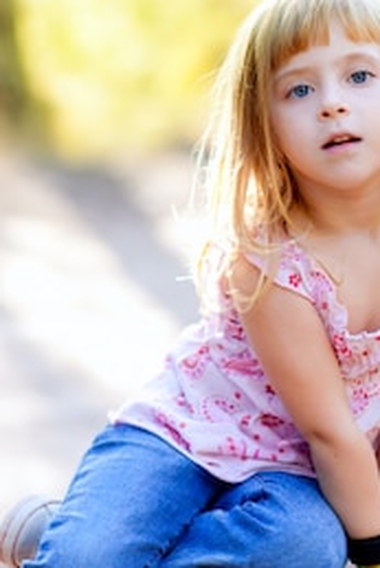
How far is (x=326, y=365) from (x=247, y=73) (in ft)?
1.35

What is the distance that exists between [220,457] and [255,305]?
241 millimetres

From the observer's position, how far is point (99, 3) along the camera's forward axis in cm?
1983

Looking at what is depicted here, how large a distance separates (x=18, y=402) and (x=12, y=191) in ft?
16.0

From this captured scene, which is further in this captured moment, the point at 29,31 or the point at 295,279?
the point at 29,31

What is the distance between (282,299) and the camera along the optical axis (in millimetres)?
4305

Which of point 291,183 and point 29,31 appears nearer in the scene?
point 291,183

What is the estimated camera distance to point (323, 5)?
436cm

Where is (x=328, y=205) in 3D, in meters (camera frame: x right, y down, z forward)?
(0.19, -0.11, 4.48)

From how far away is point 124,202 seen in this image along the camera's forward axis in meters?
15.5

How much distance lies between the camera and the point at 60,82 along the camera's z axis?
18.1m

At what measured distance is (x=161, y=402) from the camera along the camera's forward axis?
453cm

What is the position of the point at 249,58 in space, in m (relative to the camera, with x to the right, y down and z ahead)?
(0.08, -0.30, 4.41)

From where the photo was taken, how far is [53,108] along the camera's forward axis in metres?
17.5

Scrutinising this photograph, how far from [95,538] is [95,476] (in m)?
0.22

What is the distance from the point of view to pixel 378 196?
4492mm

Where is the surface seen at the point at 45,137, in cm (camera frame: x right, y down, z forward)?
(-74, -76, 1712)

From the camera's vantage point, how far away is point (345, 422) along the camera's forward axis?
4300 millimetres

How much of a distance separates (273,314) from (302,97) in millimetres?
294

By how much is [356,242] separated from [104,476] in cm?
48
